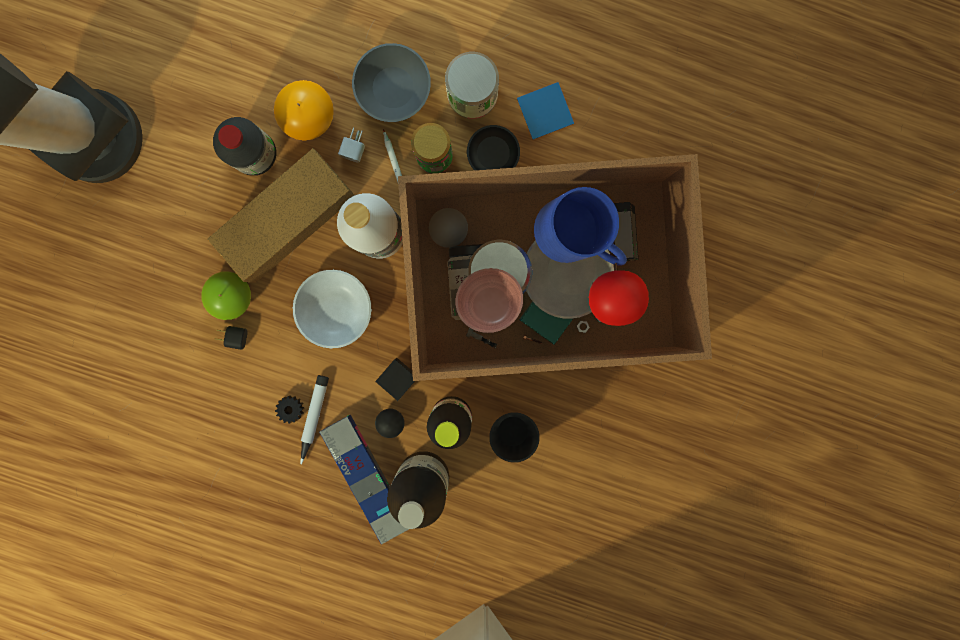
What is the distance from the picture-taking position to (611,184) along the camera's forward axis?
1567 millimetres

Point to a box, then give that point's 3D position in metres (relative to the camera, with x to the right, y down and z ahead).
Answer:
(627,230), at (0.206, -0.125, 1.507)

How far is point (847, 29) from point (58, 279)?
1215mm

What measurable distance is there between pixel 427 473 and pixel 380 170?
0.464 metres

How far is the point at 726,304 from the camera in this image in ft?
5.206

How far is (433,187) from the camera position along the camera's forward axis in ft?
4.719

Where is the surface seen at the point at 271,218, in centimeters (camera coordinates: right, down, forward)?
(-29.0, -14.1, 150.3)

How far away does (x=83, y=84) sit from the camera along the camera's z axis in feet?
4.835

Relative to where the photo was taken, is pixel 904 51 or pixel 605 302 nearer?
pixel 605 302

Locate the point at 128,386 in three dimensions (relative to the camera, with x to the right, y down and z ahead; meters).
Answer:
(-0.517, 0.098, 1.587)

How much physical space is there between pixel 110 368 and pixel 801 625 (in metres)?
1.086

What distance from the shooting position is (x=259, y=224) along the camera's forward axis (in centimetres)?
150.3

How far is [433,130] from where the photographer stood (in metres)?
1.450

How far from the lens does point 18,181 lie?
1584 mm

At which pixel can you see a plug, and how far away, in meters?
(234,337), 1.558 meters

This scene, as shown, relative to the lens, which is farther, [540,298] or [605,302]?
[540,298]

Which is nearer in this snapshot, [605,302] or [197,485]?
[605,302]

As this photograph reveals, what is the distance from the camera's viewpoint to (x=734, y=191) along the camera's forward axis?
1.585 m

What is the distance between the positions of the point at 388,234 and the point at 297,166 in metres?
0.205
